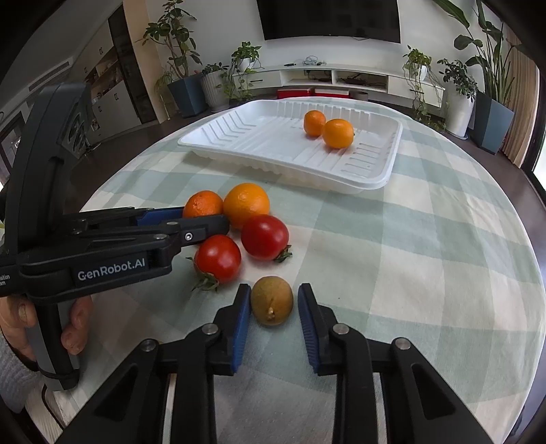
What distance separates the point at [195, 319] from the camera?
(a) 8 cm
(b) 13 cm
b
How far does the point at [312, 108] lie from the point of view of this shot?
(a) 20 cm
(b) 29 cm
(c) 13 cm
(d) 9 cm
b
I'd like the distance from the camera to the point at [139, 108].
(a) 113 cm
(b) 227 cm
b
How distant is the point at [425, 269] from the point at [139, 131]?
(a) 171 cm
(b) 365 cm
b
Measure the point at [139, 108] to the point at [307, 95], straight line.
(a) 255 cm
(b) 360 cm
a
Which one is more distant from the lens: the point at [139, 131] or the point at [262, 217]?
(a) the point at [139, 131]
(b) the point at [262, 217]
a
